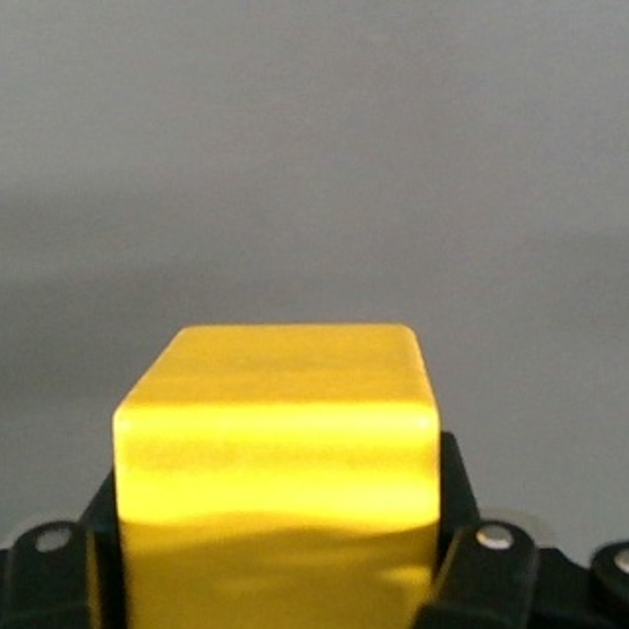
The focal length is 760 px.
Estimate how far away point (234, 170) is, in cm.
38.8
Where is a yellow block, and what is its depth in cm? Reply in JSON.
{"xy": [276, 464], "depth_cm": 11.2}
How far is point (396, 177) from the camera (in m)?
0.39
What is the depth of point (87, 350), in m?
0.41
